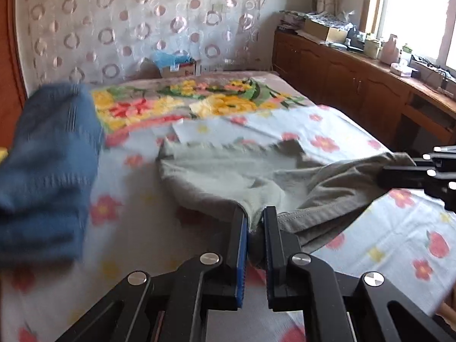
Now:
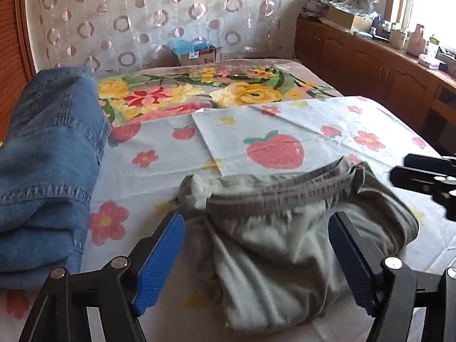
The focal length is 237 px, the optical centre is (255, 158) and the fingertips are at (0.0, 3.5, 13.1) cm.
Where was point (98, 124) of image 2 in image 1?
[96, 131]
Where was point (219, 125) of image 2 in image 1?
[196, 133]
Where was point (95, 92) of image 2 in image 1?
[93, 105]
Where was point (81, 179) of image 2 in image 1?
[87, 173]
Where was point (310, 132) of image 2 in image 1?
[271, 138]
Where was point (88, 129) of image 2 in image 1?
[90, 135]
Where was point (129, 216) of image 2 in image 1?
[122, 204]
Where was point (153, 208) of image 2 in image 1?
[141, 199]
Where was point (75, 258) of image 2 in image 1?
[79, 234]
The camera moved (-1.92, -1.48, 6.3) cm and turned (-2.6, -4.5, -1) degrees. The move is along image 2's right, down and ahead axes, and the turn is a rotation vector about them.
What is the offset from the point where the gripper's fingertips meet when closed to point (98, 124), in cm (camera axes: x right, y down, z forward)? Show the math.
Match in image 1: (96, 131)
Lens distortion: too large to triangulate
Depth by eye ≈ 21.0 cm
Right of the camera ≈ -16.8 cm
Down from the camera ≈ -3.7 cm
Offset = (right, down, depth) - fingertips = (-16.8, -3.7, 21.0) - (0.0, 3.5, 13.1) = (-16.8, -7.2, 7.9) cm
Between the fingers? no
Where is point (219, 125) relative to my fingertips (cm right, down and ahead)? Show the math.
Match in image 1: (196, 133)
Lens distortion: small
Corrected for the turn = (196, 133) rotated by (2.6, 4.5, 1) degrees = (216, 122)
Disparity in x = 216 - 219 = -3 px, too small to triangulate
Depth by eye ≈ 34.1 cm
Right of the camera ≈ -5.3 cm
Down from the camera ≈ -4.9 cm
Offset = (right, down, depth) - fingertips = (-5.3, -4.9, 34.1) - (0.0, 3.5, 13.1) = (-5.3, -8.4, 21.0) cm
Between the fingers? no
